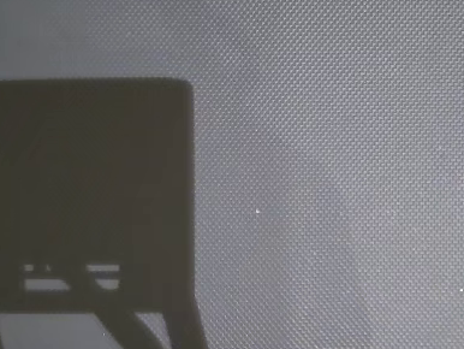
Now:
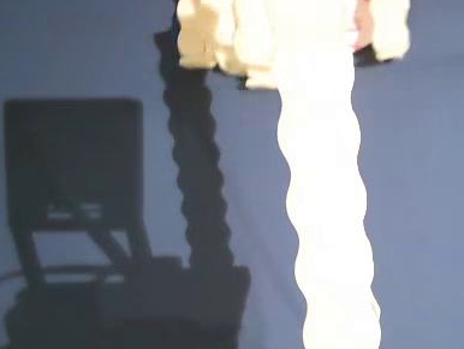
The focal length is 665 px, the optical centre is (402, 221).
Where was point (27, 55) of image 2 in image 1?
out of view
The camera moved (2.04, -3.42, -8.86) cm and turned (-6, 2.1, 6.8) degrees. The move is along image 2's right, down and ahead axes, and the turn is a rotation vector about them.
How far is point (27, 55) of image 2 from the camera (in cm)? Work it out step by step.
Match in image 1: out of view, so can't triangulate
Depth ≈ 20.3 cm
